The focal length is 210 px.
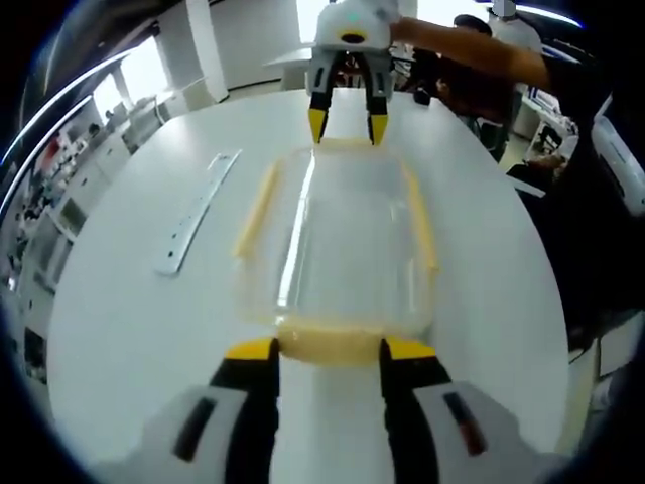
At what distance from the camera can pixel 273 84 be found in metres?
3.42

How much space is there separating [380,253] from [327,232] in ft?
0.22

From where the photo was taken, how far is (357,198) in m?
0.28

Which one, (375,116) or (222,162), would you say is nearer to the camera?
(375,116)

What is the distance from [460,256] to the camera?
0.22 metres

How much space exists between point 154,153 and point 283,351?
0.73 meters

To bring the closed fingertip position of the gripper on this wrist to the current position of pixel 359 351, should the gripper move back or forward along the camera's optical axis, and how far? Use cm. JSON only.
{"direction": "back", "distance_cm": 1.9}

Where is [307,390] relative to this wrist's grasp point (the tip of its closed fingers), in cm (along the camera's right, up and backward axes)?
(-1.4, -8.5, -3.3)

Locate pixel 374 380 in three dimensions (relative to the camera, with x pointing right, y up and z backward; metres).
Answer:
(0.044, -0.126, -0.159)

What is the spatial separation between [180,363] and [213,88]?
4.51 m

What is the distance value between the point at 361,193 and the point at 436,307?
7.04 inches

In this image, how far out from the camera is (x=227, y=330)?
0.627ft

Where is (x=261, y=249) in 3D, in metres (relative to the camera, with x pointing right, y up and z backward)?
(-0.078, -0.010, -0.247)

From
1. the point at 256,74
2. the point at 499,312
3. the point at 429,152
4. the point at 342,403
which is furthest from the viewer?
the point at 256,74

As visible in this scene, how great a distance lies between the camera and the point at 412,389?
0.198 feet

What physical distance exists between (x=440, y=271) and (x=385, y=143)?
0.27 m

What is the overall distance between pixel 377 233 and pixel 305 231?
0.09 metres

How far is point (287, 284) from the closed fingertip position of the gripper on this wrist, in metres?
0.10

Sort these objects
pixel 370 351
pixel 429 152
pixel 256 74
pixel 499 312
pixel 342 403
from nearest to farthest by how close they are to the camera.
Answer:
pixel 370 351 → pixel 342 403 → pixel 499 312 → pixel 429 152 → pixel 256 74

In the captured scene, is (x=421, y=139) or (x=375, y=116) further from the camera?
(x=421, y=139)

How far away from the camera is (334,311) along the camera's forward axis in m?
0.20

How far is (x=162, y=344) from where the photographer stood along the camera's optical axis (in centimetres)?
17.5

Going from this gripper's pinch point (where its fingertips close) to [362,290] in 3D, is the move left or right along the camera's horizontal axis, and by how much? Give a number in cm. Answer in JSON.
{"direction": "right", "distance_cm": 3.9}

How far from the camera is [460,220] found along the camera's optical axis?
256 millimetres

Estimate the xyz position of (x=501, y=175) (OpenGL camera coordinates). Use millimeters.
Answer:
(371, 138, -319)

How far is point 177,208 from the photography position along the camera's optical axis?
0.30 m

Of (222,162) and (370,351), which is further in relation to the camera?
(222,162)
